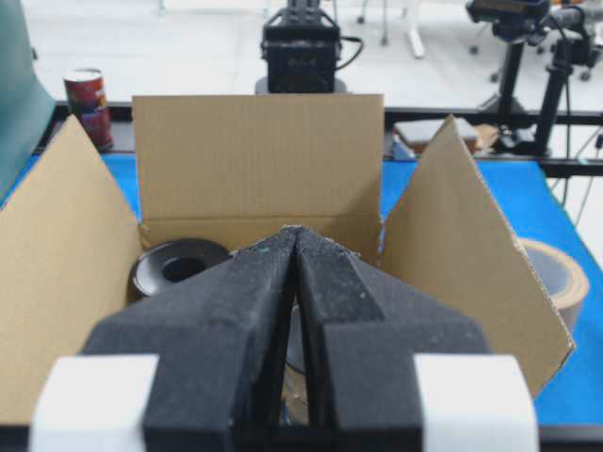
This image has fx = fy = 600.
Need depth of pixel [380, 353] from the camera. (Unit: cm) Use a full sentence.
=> From where the picture was taken, pixel [380, 353] is about 7 cm away.
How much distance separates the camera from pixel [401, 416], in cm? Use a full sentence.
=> Relative to the camera, pixel [401, 416] sits at a depth of 6 cm.
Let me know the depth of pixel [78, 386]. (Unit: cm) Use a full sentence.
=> Pixel [78, 386] lies at roughly 7 cm from the camera.
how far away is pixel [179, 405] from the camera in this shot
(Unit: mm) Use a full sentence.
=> Pixel [179, 405] has a depth from the camera of 63 mm.
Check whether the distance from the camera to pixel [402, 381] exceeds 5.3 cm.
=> yes
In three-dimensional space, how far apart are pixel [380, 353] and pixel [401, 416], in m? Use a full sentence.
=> The real-world distance between pixel [380, 353] and pixel [401, 416] is approximately 0.01 m.
